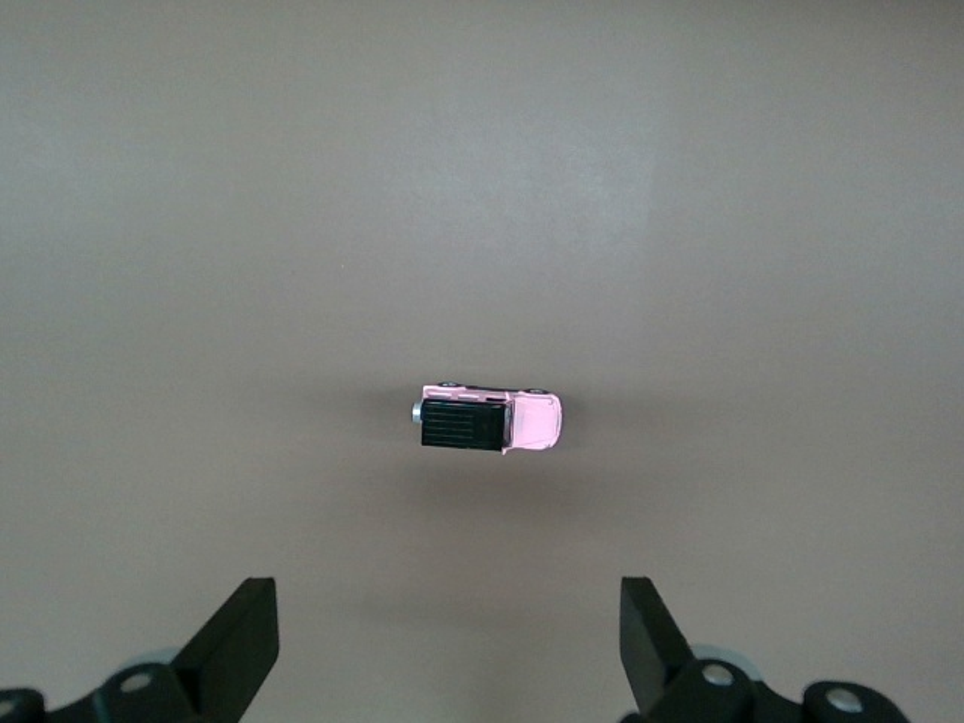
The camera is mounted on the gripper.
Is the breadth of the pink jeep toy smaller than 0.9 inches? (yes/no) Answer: no
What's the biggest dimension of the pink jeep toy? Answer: 5.1 inches
